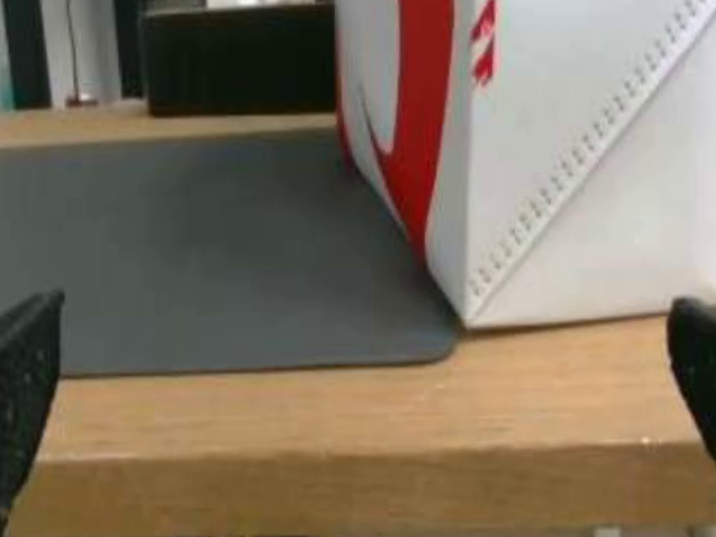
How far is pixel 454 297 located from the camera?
0.885 ft

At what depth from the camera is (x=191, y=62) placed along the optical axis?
723 mm

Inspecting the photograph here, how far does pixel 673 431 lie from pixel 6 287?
27.7 cm

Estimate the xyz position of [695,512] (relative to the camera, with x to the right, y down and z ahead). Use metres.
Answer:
(0.092, 0.050, 0.205)

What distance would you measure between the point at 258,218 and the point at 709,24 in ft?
0.762

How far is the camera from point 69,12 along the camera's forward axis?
1157 millimetres

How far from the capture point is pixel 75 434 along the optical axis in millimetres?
219

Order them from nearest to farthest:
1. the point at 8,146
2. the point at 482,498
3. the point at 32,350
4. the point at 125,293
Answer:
1. the point at 32,350
2. the point at 482,498
3. the point at 125,293
4. the point at 8,146

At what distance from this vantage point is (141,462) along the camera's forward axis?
207 millimetres

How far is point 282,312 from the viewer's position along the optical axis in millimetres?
291

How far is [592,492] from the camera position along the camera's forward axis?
0.673 ft

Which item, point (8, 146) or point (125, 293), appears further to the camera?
point (8, 146)

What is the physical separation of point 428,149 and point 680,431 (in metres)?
0.119

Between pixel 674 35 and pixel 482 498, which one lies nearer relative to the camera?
pixel 482 498

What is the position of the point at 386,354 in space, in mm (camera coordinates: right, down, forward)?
(9, 23, 254)

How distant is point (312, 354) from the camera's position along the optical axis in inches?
10.14

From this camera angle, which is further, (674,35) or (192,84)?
(192,84)

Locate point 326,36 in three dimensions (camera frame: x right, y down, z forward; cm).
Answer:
(-3.1, -16.3, 69.4)

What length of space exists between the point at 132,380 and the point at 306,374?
61 mm

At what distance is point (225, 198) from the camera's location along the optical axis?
44.8 cm

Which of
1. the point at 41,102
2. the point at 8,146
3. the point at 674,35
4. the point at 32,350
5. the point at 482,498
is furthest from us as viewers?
the point at 41,102

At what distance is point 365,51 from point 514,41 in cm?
12.6

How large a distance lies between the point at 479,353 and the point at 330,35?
48.1 centimetres
